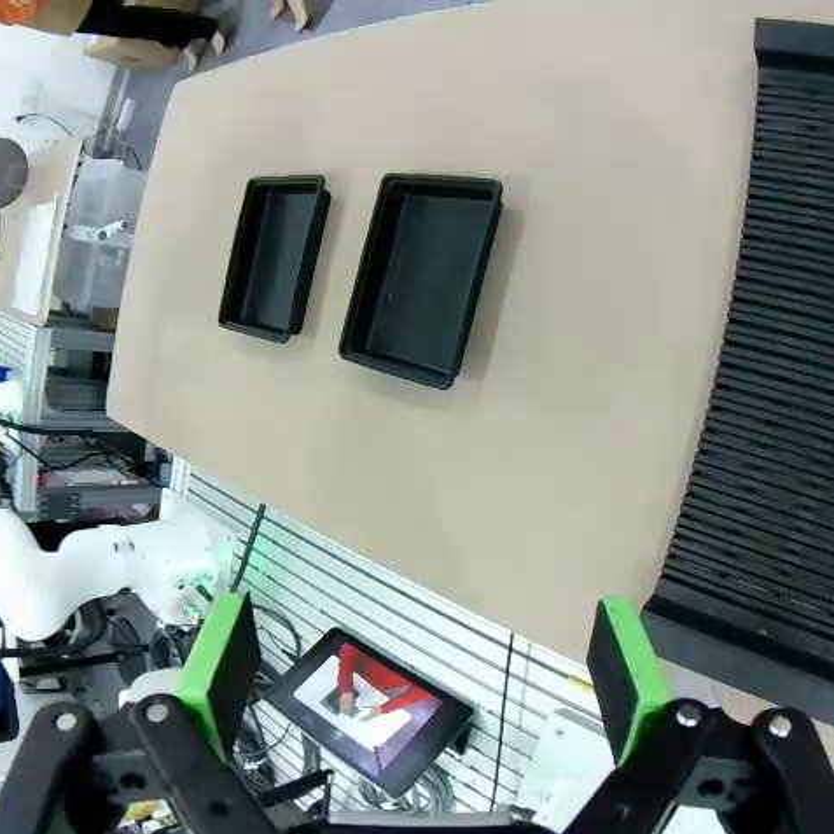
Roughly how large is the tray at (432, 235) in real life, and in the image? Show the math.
True span ~ 18.9 cm
Edge pixels: (395, 374), (445, 177)
Apparent span = sqrt((445 - 395)**2 + (374 - 177)**2) = 203 px
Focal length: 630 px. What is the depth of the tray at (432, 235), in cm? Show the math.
Distance = focal length * true span / apparent span = 630 * 18.9 / 203 = 58.7 cm
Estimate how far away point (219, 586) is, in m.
1.006
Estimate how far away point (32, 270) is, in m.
1.679
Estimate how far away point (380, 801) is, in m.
0.789
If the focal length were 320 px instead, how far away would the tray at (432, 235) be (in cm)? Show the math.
Distance = focal length * true span / apparent span = 320 * 18.9 / 203 = 29.8 cm
